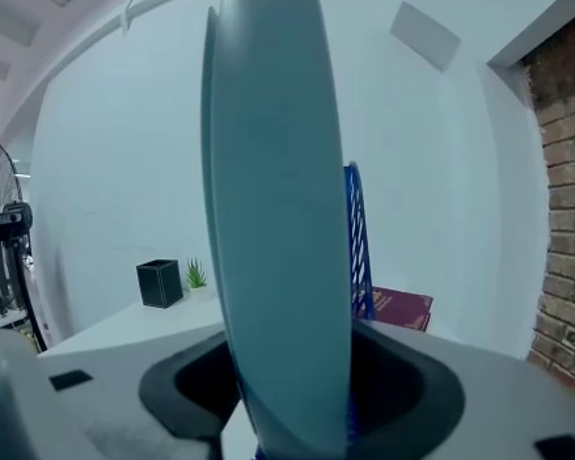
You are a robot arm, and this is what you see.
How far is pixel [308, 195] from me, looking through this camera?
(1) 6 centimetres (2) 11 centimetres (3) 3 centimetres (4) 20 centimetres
(1) 6 centimetres
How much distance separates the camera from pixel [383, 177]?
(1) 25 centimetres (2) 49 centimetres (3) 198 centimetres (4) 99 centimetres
(2) 49 centimetres
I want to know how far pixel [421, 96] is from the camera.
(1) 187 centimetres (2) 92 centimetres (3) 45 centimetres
(3) 45 centimetres
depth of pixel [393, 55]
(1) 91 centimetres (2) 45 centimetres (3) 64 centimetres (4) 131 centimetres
(2) 45 centimetres
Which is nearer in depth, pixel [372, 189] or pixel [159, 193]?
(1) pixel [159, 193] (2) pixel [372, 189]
(2) pixel [372, 189]
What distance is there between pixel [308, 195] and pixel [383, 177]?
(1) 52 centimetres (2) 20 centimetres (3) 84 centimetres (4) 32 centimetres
(1) 52 centimetres
